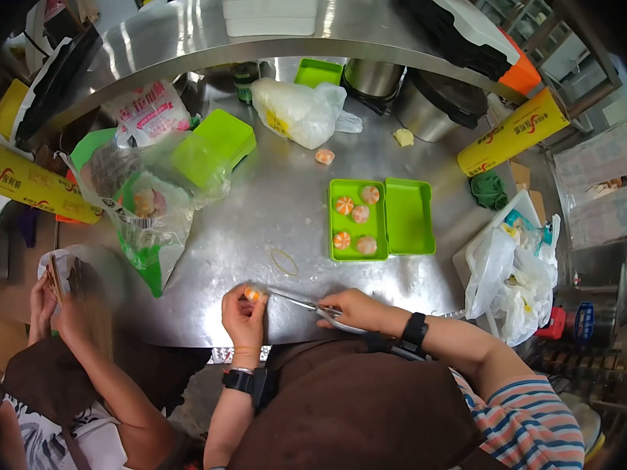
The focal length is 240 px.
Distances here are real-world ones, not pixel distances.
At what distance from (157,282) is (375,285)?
0.456m

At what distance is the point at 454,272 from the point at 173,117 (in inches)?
30.19

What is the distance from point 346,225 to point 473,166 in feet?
1.319

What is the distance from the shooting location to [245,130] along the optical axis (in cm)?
45.0

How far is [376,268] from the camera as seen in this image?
0.499m

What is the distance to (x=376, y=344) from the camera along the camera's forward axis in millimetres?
312

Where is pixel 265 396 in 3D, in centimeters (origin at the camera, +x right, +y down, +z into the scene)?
(-7.4, 25.6, 31.5)

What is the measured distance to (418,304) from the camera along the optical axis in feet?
1.655

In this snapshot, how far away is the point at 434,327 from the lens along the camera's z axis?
323mm

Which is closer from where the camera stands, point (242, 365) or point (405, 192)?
point (242, 365)

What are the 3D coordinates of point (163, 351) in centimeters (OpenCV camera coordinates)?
(-35.9, 27.5, 44.8)

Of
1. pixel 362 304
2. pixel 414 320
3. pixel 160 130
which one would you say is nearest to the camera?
pixel 414 320

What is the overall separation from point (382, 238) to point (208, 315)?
1.303 feet

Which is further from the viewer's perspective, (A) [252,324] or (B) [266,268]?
(B) [266,268]

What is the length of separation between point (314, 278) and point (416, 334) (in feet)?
0.756

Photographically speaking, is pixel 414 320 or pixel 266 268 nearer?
pixel 414 320

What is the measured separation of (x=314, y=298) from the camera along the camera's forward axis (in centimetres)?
47.4

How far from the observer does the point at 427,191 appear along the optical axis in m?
0.514

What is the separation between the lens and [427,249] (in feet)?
1.686

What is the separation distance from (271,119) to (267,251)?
28.6 cm

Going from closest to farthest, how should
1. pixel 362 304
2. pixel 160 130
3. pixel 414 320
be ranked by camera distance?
pixel 414 320 < pixel 362 304 < pixel 160 130

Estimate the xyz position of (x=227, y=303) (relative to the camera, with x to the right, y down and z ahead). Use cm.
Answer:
(-15.4, 12.2, 40.3)

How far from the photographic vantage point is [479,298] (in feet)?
1.114
